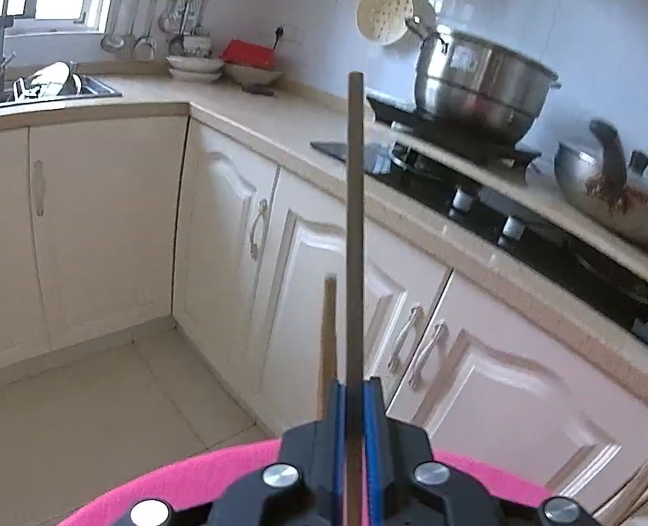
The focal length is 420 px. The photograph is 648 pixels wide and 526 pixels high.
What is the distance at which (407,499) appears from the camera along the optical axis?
0.228ft

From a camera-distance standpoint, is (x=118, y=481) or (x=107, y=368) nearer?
(x=118, y=481)

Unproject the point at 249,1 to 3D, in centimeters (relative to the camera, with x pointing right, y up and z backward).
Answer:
(-31.2, 104.9, -142.5)

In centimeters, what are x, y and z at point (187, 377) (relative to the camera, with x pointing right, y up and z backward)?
(-42.4, -34.4, -120.7)

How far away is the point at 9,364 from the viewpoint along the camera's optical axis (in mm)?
921

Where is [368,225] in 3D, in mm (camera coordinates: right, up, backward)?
(70, 59, -662)

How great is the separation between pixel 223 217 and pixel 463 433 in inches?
27.69

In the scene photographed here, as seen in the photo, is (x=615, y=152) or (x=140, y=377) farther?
(x=140, y=377)

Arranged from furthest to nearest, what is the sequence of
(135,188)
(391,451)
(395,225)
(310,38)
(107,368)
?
(310,38)
(107,368)
(135,188)
(395,225)
(391,451)

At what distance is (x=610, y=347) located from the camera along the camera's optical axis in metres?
0.413

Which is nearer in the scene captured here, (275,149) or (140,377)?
(275,149)

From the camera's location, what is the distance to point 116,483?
2.757 ft

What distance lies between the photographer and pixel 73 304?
1.019m

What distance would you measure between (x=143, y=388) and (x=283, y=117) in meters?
0.856

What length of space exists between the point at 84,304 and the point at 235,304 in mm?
462

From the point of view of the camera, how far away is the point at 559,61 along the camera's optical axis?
84.0 centimetres

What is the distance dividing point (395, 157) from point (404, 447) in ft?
2.683

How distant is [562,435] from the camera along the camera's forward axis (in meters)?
0.478

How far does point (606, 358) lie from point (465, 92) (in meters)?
0.518

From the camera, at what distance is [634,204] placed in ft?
1.628

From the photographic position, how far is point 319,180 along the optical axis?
71.0 cm

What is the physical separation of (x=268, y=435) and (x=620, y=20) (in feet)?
4.683

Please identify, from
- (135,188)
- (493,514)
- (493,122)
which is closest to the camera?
(493,514)
